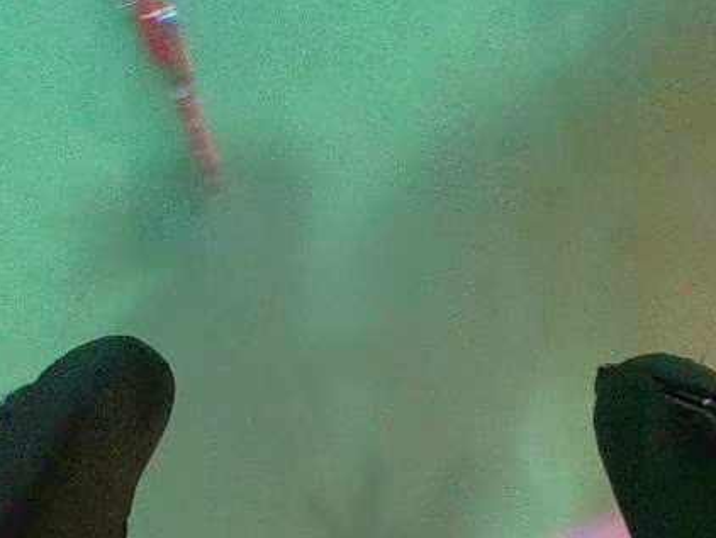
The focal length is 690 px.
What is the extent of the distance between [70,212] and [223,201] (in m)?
0.035

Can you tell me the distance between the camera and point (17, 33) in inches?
5.29

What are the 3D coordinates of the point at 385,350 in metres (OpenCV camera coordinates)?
(0.008, 0.025, 0.208)

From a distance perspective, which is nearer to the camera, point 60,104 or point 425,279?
point 60,104

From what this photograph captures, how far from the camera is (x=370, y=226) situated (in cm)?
18.4

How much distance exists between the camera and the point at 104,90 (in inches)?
5.70

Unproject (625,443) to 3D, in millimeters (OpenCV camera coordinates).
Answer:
(36, 23, 93)

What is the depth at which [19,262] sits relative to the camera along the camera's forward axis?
0.158 metres

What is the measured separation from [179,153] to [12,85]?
36 millimetres

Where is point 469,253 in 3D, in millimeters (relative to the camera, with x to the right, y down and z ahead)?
(31, -4, 198)

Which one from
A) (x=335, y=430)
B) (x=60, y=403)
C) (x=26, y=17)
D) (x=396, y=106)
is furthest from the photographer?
(x=335, y=430)

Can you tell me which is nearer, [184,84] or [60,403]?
[60,403]

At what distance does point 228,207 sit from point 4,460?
10.8 cm

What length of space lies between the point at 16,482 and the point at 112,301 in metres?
0.112

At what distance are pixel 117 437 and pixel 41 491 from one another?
17 millimetres

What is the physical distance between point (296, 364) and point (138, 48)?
0.317 feet

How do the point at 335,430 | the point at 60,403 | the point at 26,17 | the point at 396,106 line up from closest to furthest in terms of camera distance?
the point at 60,403, the point at 26,17, the point at 396,106, the point at 335,430

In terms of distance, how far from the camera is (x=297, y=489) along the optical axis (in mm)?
229

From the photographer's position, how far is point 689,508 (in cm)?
7.9

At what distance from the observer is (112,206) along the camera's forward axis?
0.158 m

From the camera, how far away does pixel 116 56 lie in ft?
0.467

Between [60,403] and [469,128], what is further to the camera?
[469,128]

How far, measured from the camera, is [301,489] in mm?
230
